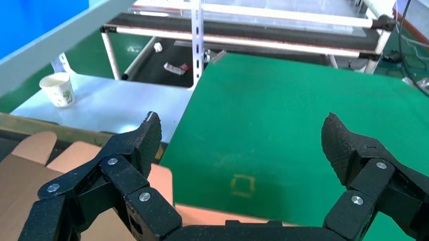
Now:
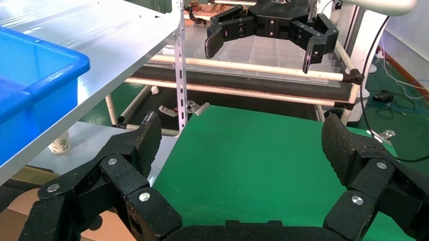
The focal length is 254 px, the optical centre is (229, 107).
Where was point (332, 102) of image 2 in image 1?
[357, 53]
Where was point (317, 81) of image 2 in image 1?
[340, 30]
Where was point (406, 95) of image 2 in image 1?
[417, 55]
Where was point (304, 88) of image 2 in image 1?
[326, 37]
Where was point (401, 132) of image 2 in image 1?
hidden
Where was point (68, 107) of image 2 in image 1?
[78, 7]
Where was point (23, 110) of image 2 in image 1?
out of view
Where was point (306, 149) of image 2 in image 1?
[339, 97]
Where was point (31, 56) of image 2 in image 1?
out of view
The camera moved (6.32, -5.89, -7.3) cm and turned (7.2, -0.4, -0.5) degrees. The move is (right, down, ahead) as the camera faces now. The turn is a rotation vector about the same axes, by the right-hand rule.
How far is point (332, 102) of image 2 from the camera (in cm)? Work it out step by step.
In image 1: (357, 53)
Lens distortion: small
Without the rotation = (357, 53) rotated by (-7.2, 0.4, 0.5) degrees = (357, 87)
Disparity in x = 357 - 332 = 25 px
Pixels from centre = 357 - 229 = 128 px
Depth = (focal length * move right - pixels from centre * move ahead) / disparity = (254 * 6.32 - 128 * (-7.3)) / 25 = (1605.28 - (-934.4)) / 25 = 2539.68 / 25 = 101.6 cm
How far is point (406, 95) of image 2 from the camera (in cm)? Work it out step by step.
In image 1: (417, 55)
Lens distortion: small
Without the rotation = (417, 55) rotated by (-7.2, 0.4, 0.5) degrees = (417, 89)
Disparity in x = 417 - 406 = 11 px
Pixels from centre = 417 - 229 = 188 px
Depth = (focal length * move right - pixels from centre * move ahead) / disparity = (254 * 6.32 - 188 * (-7.3)) / 11 = (1605.28 - (-1372.4)) / 11 = 2977.68 / 11 = 270.7 cm
